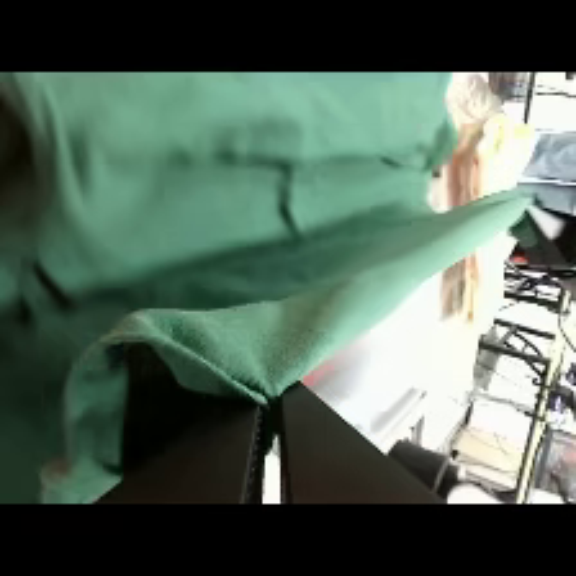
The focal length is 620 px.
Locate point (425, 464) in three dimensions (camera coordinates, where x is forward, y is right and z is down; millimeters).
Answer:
(760, 193, 205)

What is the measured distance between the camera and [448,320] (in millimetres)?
984

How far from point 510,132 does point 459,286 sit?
247mm

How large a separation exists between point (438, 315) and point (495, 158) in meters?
0.243

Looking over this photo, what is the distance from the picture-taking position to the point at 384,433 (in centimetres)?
81.3

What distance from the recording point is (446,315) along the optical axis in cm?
97.2

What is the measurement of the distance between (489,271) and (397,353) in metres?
0.293

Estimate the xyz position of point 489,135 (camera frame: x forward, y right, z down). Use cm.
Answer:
(86.1, 30.9, -22.8)

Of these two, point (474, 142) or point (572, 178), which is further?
point (572, 178)

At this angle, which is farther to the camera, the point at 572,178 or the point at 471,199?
the point at 572,178

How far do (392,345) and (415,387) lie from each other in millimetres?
153

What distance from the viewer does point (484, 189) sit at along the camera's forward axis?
2.972 feet

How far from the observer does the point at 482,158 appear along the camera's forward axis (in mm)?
864

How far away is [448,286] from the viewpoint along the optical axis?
94.8cm

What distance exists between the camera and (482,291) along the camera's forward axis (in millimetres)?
993

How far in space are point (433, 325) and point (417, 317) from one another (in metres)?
0.083

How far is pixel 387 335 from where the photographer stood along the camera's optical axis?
77.0cm

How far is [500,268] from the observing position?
3.433 feet

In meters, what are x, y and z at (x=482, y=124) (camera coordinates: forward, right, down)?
(0.860, 0.298, -0.242)

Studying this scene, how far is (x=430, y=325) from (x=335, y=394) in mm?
297
